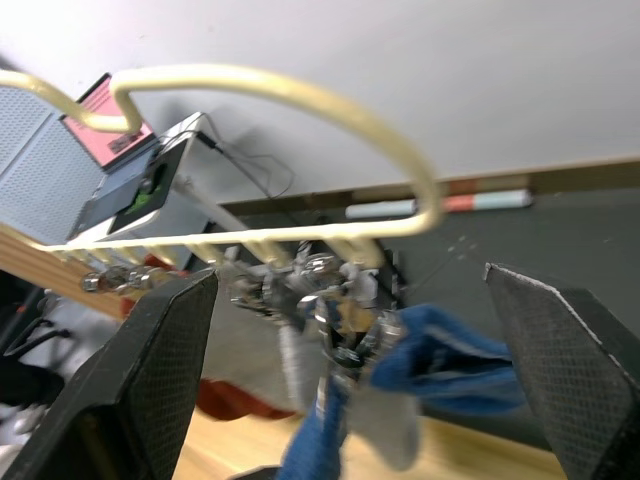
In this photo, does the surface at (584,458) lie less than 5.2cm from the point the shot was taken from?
no

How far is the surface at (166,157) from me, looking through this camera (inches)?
About 41.9in from the camera.

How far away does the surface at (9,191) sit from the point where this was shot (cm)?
It's roughly 131.1cm from the lens.

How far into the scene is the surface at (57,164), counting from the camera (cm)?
It's about 140.5cm away.

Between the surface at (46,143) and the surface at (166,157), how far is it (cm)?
~65.0cm

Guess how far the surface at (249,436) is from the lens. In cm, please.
The camera is 38.0cm from the surface at (249,436).

